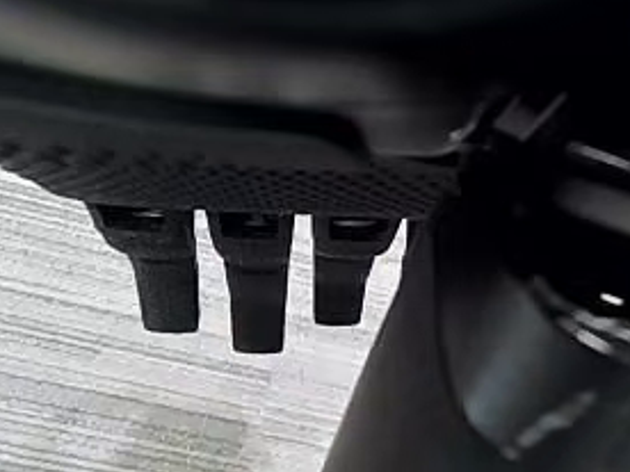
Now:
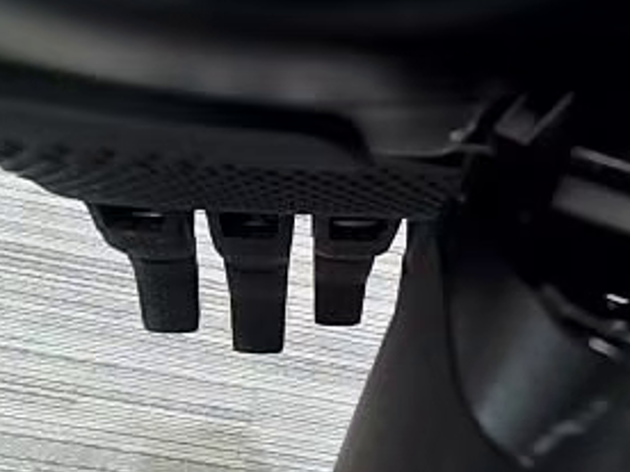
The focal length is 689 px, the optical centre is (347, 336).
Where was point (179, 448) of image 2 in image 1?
[199, 403]
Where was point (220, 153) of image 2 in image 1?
on the gripper
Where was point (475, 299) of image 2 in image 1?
on the gripper
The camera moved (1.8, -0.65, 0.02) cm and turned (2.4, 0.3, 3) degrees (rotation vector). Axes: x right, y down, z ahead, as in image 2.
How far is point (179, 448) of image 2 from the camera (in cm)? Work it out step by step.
In image 1: (199, 403)
Lens distortion: small
With the camera's turn undone = (199, 403) rotated by (-2.4, -0.3, -3) degrees = (199, 440)
Parallax in x = 199 - 179 = 20 px
Pixels from centre = 199 - 347 = -148 px
Depth = (focal length · move right - pixels from centre · move ahead) / parallax = (689 · 1.8 - (-148) · 0.02) / 20 = (1240.2 - (-2.96)) / 20 = 1243.16 / 20 = 62.2 cm
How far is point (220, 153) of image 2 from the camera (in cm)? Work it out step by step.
In image 1: it moves with the camera, so can't triangulate
Estimated depth ≈ 7.0 cm
